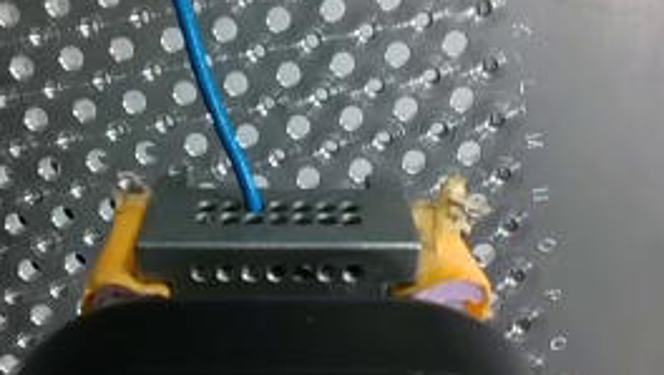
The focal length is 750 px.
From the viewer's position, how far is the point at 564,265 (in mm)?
291

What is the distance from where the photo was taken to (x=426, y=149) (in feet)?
0.93

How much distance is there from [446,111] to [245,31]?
79 millimetres

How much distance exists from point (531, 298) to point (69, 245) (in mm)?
183

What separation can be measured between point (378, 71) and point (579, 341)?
0.13 meters

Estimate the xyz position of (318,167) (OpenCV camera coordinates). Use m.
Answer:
(-0.005, -0.008, 0.286)

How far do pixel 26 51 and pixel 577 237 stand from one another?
21.9cm

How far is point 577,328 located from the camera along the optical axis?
0.976ft

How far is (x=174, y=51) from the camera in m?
0.28

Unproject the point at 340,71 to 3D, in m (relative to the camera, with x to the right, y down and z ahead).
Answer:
(0.003, -0.042, 0.276)

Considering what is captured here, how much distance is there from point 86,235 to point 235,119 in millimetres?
79

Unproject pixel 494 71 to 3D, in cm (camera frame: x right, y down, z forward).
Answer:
(5.8, -4.2, 27.5)

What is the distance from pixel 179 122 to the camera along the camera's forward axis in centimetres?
28.3

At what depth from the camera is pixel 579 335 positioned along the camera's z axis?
0.30 metres

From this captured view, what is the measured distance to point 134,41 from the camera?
0.906 feet

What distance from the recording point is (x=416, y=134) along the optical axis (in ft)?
0.92

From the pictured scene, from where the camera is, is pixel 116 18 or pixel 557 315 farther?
pixel 557 315

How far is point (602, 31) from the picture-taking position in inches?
10.64

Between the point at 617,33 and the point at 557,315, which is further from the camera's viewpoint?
the point at 557,315

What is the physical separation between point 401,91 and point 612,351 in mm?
129
